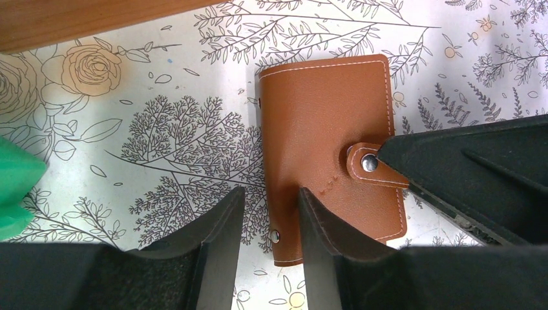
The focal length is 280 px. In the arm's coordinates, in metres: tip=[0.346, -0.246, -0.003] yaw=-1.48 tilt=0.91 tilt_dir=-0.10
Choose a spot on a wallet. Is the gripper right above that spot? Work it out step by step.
Wallet: at (326, 98)
Going straight down, the gripper lands at: (271, 192)
Offset right in the picture ≈ 0.028 m
Offset up in the picture ≈ 0.051 m
Picture right, in the arm's axes = (cos(yaw), sin(yaw)) = (cos(-1.48), sin(-1.48)) = (0.091, -0.996)
Picture up, in the arm's axes = (-sin(yaw), cos(yaw)) = (0.996, 0.091)
Move = offset right · picture right + offset up · picture up = 0.028 · (0.091, -0.996) + 0.051 · (0.996, 0.091) = (0.053, -0.023) m
New position = tip + move = (0.346, -0.246) + (0.053, -0.023) = (0.399, -0.269) m
Distance to move = √(0.053² + (-0.023)²) = 0.058 m
Lined up (within 0.02 m)? 0.058 ≥ 0.02, so no
